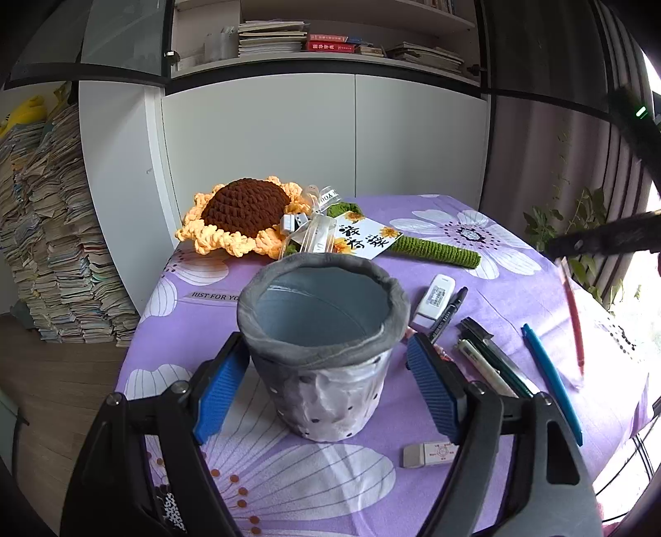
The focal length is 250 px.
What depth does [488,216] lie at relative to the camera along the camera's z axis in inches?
34.76

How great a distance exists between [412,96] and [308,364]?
2.580ft

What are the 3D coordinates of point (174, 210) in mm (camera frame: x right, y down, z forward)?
(-439, -167, 592)

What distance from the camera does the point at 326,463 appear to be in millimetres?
120

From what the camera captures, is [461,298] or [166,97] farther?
[166,97]

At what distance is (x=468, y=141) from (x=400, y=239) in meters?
0.697

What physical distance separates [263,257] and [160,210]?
0.431 metres

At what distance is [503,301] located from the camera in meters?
0.238

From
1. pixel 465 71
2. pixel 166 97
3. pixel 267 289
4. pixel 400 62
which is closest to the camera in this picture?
pixel 267 289

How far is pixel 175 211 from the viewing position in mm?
598

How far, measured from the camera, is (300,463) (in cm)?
12.0

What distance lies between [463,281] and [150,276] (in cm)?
77.1

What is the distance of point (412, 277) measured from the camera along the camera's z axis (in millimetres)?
281

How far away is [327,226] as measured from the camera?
0.904 feet

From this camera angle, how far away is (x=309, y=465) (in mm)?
119

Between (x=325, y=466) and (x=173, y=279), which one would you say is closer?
(x=325, y=466)

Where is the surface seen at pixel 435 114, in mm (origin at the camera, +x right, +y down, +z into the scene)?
(321, -486, 635)

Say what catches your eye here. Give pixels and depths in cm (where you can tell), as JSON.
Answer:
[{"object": "white correction tape", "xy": [434, 295], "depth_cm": 22.7}, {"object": "blue pen", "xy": [551, 381]}, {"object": "red gel pen", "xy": [574, 326]}, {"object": "white eraser", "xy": [428, 449], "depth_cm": 11.6}, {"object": "black marker", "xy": [448, 314], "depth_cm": 20.8}, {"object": "purple flowered tablecloth", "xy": [487, 255], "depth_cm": 32.1}]
